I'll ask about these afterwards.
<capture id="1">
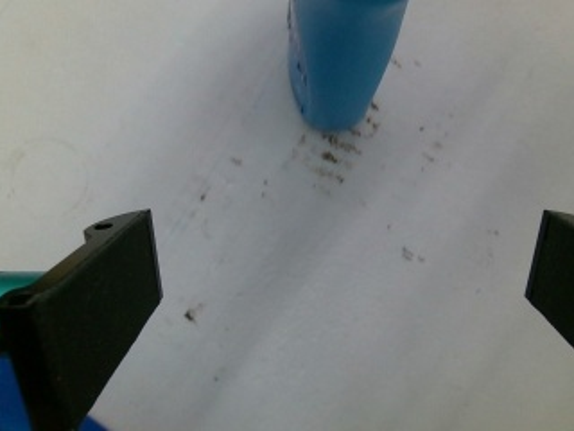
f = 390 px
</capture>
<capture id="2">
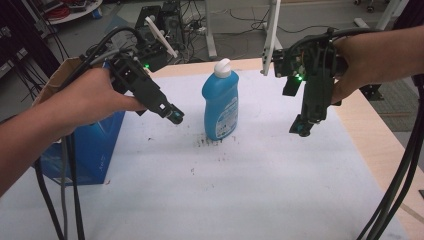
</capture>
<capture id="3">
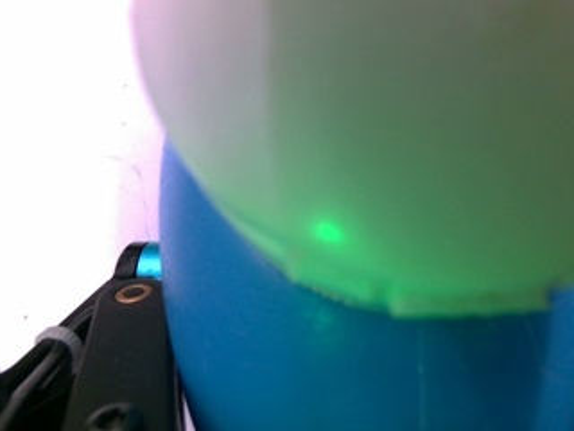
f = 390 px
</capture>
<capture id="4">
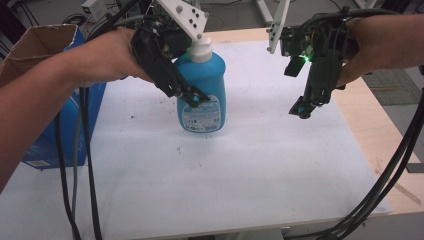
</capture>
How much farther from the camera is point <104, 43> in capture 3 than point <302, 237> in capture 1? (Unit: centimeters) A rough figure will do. 6 cm
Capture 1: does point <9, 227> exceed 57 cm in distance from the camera nope
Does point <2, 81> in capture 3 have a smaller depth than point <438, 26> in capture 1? nope
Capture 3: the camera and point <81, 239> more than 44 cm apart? nope
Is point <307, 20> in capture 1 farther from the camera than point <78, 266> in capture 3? nope
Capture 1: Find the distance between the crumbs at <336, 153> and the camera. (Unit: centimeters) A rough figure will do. 26 cm
